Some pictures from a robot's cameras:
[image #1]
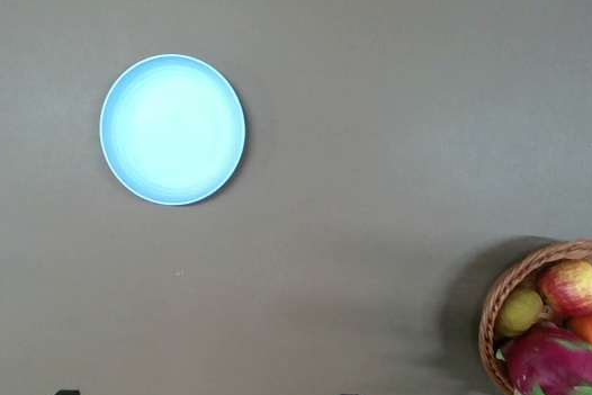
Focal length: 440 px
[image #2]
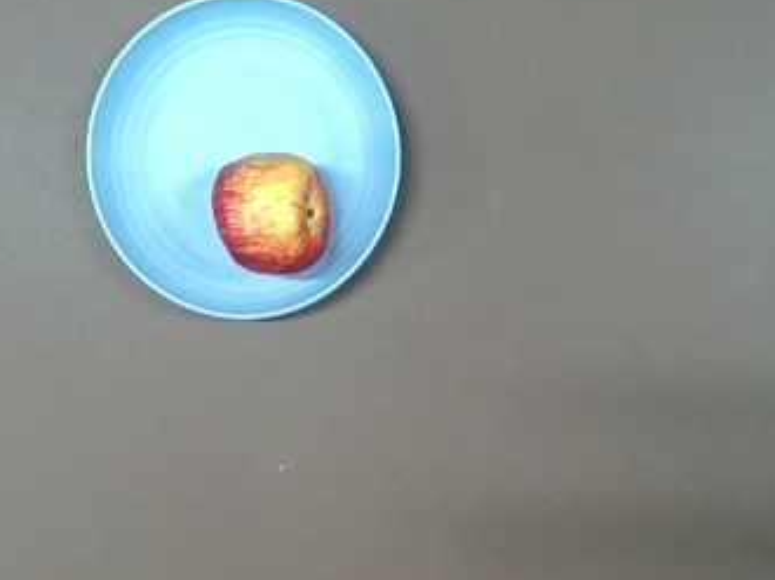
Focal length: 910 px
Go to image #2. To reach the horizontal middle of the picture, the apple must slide right.
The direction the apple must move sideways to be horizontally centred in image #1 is left.
